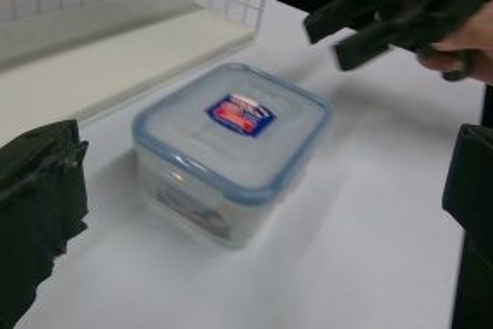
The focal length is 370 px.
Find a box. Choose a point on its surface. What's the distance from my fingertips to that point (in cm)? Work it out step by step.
Where the fingertips would meet: at (261, 148), depth: about 11.4 cm
Box: at (228, 136), depth: about 21.1 cm
Ahead = object depth - fingertip depth = 21.1 - 11.4 = 9.7 cm
Right of the fingertips: about -1.0 cm
Down from the fingertips: about 0.0 cm
Straight-line distance = sqrt(ahead^2 + right^2 + down^2) = sqrt(9.7^2 + (-1.0)^2 + 0.0^2) = 9.8 cm
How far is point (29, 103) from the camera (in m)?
0.260
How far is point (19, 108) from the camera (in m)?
0.254
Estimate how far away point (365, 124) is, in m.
0.345
